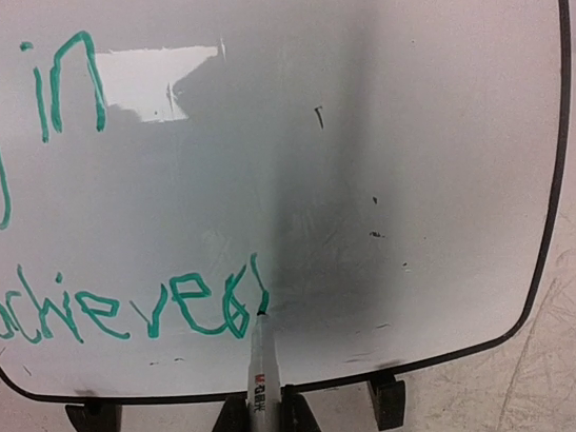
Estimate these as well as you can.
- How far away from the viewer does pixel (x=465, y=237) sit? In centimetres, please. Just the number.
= 14.0
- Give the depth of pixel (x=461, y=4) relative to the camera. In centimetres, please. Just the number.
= 10.3
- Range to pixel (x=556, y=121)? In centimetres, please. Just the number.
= 12.2
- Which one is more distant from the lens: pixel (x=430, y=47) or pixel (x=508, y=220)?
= pixel (x=508, y=220)
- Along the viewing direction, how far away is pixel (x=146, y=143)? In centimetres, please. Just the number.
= 11.3
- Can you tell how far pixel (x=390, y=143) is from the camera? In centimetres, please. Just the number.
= 12.1
